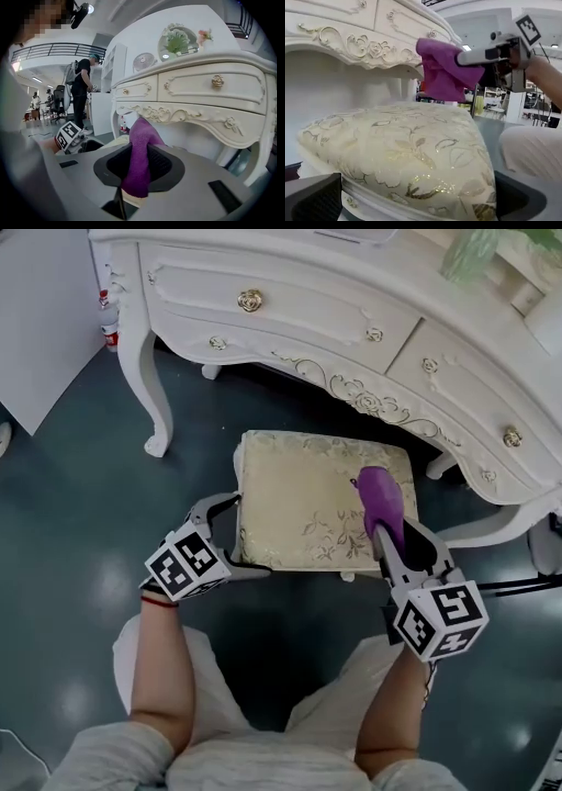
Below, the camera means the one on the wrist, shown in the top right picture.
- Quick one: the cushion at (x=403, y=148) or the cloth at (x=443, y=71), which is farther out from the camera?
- the cloth
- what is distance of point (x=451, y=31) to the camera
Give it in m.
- ~0.464 m
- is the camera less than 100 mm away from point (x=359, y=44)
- no
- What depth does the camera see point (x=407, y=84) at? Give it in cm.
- ~93.0 cm
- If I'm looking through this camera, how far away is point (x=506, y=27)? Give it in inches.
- ~7.2 in
